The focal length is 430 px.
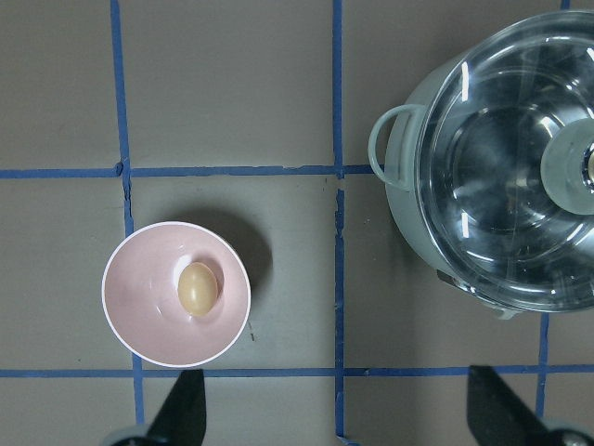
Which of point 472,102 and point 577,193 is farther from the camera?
point 472,102

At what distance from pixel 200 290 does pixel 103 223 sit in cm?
14.3

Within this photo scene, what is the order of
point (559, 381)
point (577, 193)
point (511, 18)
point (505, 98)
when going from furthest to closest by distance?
1. point (559, 381)
2. point (511, 18)
3. point (505, 98)
4. point (577, 193)

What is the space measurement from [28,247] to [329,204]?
352 mm

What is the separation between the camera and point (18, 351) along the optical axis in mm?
514

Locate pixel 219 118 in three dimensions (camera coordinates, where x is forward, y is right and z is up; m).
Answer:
(0.478, -0.089, 0.118)

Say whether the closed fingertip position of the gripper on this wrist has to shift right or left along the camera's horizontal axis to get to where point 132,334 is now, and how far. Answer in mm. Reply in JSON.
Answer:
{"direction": "left", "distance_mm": 186}

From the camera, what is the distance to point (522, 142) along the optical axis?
0.436 m

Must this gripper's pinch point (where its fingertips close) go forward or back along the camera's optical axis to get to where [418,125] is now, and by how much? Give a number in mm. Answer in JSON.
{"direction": "forward", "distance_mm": 195}

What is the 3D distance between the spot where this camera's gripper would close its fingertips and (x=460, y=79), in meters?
0.279

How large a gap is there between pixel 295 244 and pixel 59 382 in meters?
0.331

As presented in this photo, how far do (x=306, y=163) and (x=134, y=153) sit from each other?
0.637ft

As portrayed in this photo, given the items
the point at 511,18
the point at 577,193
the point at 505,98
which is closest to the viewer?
the point at 577,193

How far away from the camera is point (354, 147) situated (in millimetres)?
480

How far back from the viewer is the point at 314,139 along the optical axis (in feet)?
1.573

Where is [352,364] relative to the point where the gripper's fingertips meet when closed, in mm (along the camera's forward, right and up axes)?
(350, 50, -108)

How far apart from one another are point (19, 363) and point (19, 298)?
0.266ft

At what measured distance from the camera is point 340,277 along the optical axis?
498mm

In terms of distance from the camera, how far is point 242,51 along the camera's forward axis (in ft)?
1.538

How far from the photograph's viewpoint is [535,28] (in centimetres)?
34.1

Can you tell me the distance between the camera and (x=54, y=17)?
1.530 feet

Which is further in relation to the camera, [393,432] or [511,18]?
[393,432]

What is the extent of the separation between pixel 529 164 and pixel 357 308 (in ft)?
0.782

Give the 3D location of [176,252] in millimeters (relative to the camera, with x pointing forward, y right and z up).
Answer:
(485, -138, -31)

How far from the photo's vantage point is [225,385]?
516 mm

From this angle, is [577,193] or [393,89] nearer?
[577,193]

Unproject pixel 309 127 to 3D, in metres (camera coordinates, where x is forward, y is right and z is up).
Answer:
(0.478, 0.011, 0.108)
